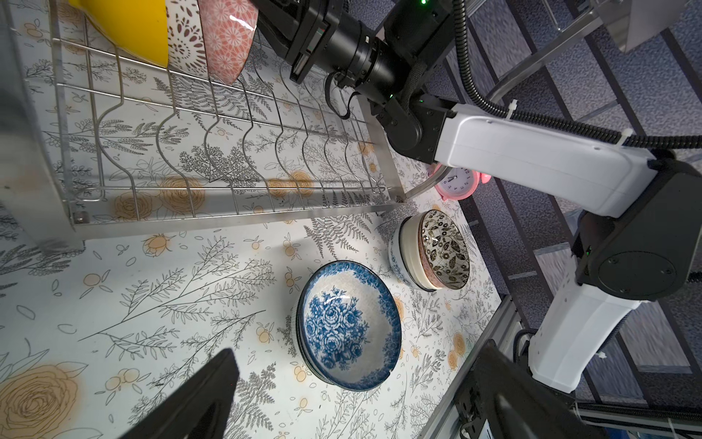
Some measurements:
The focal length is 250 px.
Q1. How should I move, left or right, to get my gripper in line with the dish rack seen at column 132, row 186?
A1. I'd say left.

Q2. Is the yellow bowl seen at column 130, row 22 positioned to the left or right of the gripper in this frame?
A2. Left, that's it.

Q3. tcp to the pink bowl seen at column 227, row 17 along the approach axis, how far
No need to be exact.
A3. Roughly 21 centimetres.

Q4. What's the remaining forward stroke to the blue-and-white bowl seen at column 349, row 328? No need to be exact.
A4. Approximately 14 centimetres.

